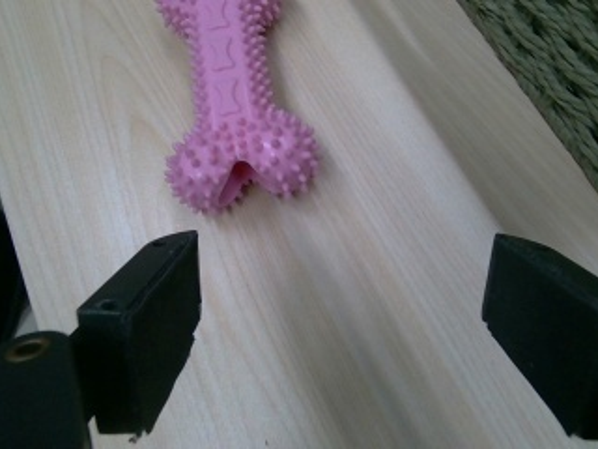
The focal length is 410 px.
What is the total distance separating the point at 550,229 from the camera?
0.508 ft

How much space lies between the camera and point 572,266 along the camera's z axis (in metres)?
0.077

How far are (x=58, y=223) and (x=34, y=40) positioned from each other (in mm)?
107

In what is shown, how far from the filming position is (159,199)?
0.177 meters

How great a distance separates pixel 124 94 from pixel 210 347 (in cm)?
12.7

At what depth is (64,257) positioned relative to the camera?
173mm

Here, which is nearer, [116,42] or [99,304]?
[99,304]

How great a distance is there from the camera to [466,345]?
146mm

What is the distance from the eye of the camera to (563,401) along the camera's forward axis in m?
0.071

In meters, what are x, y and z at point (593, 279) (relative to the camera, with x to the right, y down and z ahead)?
(0.053, 0.010, 0.072)

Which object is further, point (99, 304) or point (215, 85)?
point (215, 85)

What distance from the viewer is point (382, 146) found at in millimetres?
172

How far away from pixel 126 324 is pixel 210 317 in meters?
0.098

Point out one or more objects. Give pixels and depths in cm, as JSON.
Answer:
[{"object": "bone", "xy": [234, 103], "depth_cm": 15.4}]

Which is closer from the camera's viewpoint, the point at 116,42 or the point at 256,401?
the point at 256,401

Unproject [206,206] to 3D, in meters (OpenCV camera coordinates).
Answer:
(-0.035, -0.007, 0.154)

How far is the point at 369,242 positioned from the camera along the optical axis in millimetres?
161

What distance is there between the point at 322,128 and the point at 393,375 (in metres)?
0.105
